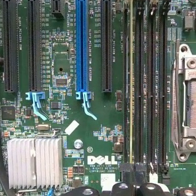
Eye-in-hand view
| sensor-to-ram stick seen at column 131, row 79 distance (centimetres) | 18.4 |
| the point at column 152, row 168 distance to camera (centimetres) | 18.2 |
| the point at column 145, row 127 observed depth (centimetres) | 18.6 |
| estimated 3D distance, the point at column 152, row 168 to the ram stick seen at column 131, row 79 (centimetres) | 7.8 |
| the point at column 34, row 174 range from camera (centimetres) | 19.0 |
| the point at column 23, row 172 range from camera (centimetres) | 18.8 |
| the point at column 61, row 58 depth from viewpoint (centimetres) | 19.3 |
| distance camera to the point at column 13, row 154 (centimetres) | 18.8 |
